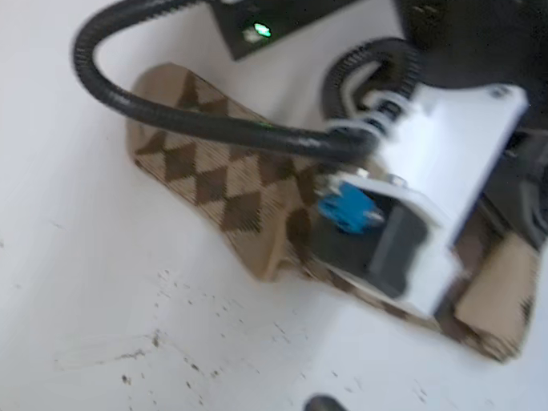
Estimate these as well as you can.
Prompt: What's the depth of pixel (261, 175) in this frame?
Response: 14.6in

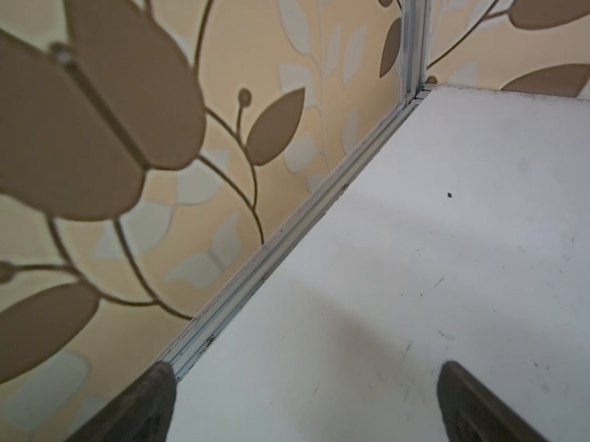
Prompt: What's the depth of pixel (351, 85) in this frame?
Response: 15.9in

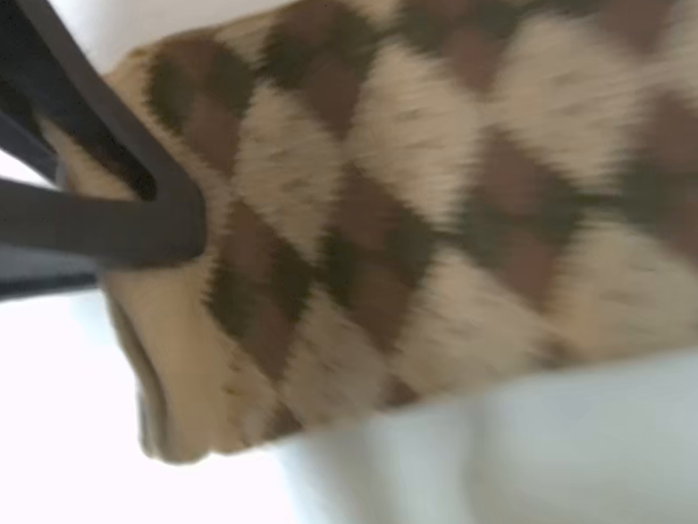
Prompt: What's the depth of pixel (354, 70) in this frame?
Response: 5.2in

